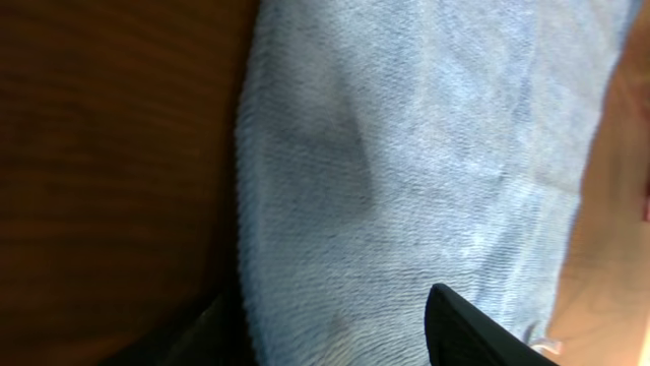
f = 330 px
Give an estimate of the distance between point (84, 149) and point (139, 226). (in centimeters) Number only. 2.1
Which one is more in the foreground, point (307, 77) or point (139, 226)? point (139, 226)
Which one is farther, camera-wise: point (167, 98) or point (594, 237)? point (594, 237)
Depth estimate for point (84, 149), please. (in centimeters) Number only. 7.1
